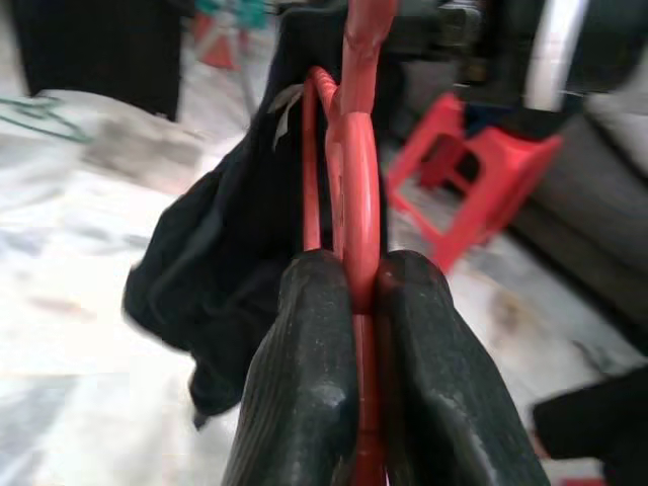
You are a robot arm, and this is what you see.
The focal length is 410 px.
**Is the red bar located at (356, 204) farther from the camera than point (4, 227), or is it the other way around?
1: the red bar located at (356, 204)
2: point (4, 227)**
2

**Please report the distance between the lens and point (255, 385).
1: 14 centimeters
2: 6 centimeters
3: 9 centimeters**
2

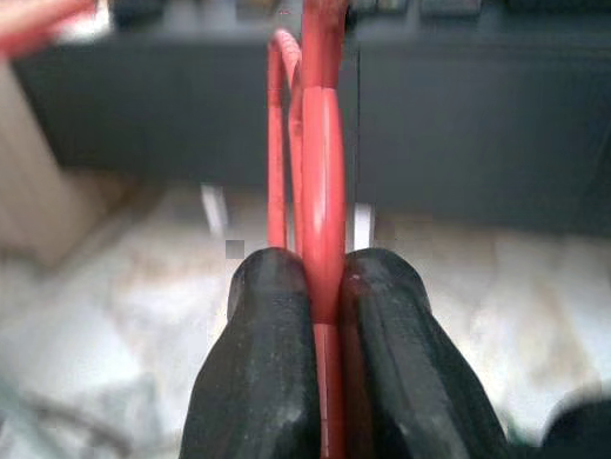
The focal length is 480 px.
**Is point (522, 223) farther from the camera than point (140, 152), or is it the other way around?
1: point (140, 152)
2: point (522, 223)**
1

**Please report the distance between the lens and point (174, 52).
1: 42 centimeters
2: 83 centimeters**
2

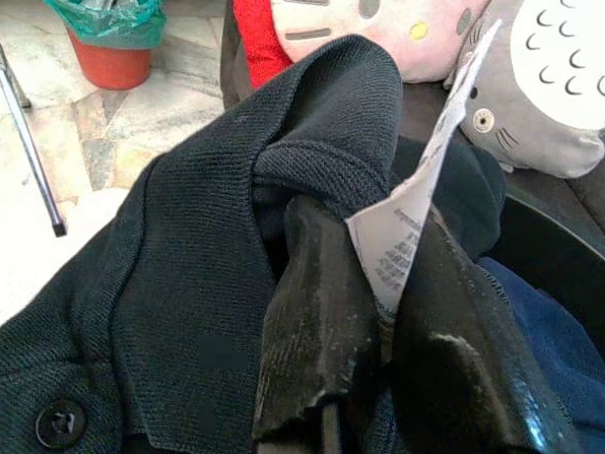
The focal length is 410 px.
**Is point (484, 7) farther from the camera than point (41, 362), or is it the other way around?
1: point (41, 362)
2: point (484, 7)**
2

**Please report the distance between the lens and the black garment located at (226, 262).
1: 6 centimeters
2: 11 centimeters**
2

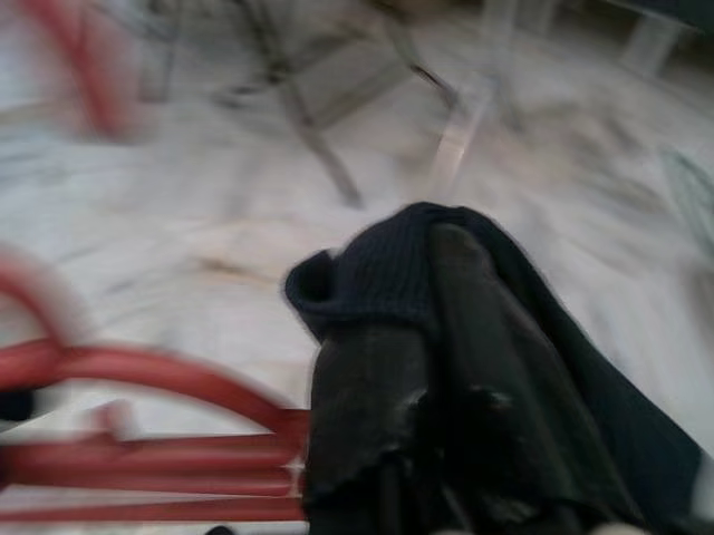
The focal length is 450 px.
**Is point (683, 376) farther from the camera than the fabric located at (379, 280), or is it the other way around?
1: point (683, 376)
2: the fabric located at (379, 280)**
1

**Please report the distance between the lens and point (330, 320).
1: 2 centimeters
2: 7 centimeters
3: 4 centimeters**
2

